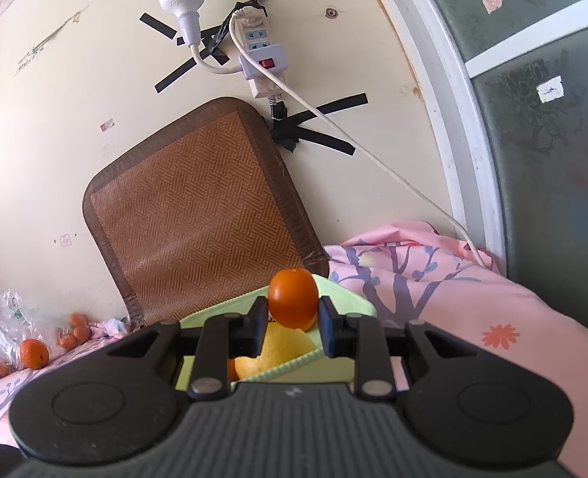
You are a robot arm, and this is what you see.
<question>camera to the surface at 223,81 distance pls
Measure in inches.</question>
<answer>It's about 16.7 in away.</answer>
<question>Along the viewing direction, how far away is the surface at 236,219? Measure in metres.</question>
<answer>It's roughly 0.447 m from the lens.</answer>
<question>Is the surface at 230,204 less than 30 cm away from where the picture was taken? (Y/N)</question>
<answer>N</answer>
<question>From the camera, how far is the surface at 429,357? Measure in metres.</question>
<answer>It's 0.065 m away.</answer>
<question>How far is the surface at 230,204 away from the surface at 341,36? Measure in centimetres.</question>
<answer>Roughly 35.1 cm.</answer>
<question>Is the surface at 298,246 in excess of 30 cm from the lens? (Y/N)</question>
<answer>Y</answer>
